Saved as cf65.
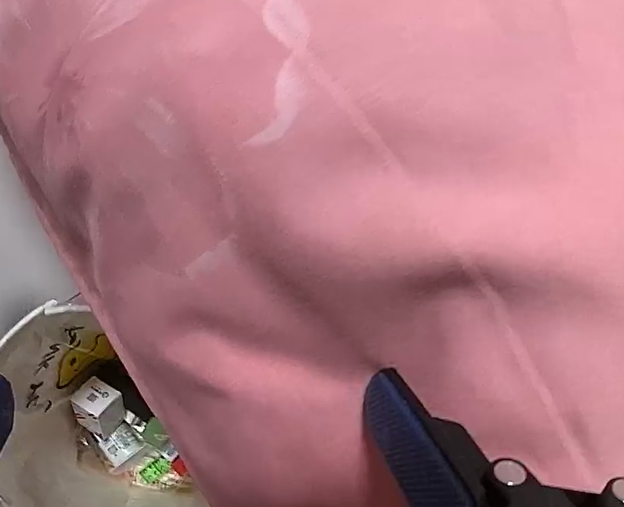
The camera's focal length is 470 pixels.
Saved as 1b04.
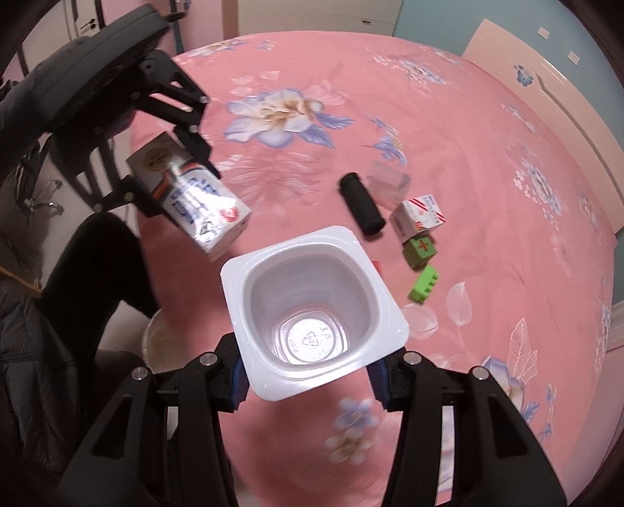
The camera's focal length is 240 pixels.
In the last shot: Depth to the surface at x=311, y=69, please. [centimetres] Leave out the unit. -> 47.8
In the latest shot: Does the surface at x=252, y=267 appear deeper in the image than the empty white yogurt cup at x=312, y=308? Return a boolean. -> False
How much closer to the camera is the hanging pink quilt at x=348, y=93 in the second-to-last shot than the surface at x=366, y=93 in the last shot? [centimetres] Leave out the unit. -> 34.0
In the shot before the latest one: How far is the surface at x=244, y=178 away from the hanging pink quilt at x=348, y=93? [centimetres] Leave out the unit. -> 3.1
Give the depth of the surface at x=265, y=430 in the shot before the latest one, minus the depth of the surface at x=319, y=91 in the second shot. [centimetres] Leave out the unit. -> -30.9
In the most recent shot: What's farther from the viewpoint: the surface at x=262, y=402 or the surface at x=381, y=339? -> surface at x=262, y=402
